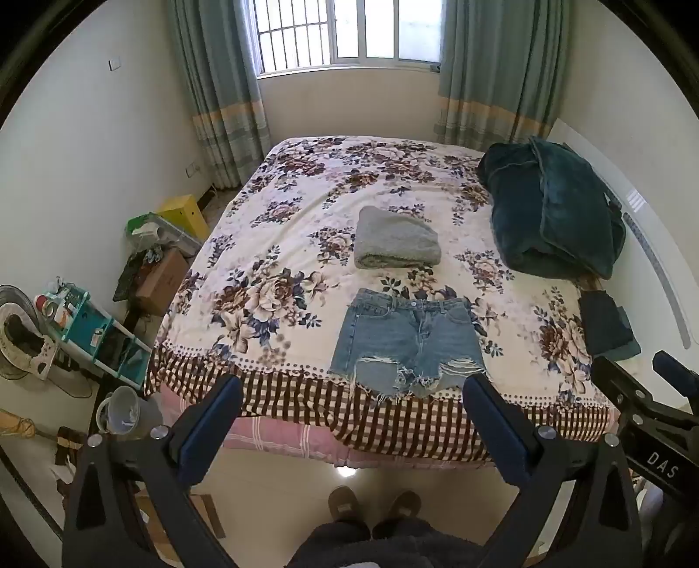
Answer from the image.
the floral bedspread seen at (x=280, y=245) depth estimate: 107.1cm
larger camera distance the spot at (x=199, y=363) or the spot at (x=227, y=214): the spot at (x=227, y=214)
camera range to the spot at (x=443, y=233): 108.8cm
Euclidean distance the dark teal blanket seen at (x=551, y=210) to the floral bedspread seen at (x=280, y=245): 110.5cm
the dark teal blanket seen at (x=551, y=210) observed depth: 77.2cm
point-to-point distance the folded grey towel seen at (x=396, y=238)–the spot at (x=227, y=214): 89.8cm
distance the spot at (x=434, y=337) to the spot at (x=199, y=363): 77.7cm
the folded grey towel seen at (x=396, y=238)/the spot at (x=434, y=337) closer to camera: the spot at (x=434, y=337)
